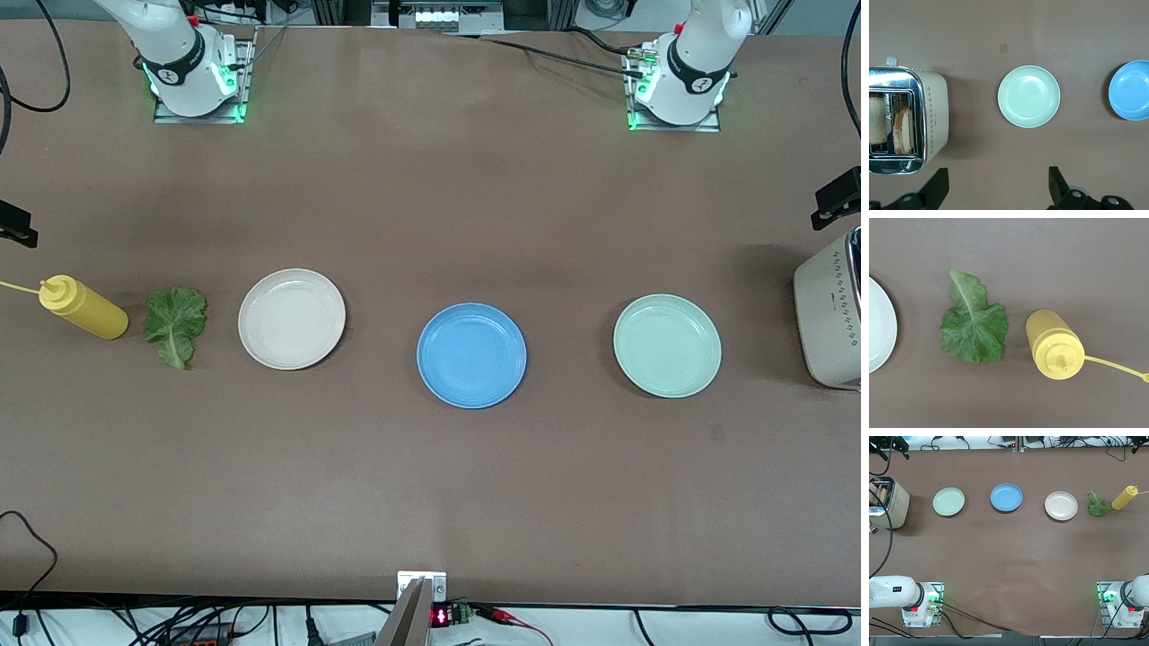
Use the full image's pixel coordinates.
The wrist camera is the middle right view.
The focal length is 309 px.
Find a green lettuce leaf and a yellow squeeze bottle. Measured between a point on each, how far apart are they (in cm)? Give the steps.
Green lettuce leaf: pixel (973, 320), depth ≈ 52.6 cm
Yellow squeeze bottle: pixel (1054, 344), depth ≈ 37.5 cm
Offset across the image ≈ 11.4 cm
Depth offset = 52.6 - 37.5 = 15.1 cm
Straight-line distance = √(offset across the image² + depth offset²) = √(11.4² + 15.1²) = 18.9 cm
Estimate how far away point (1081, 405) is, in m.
0.57
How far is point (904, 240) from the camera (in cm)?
51.3
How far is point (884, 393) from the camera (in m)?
0.58
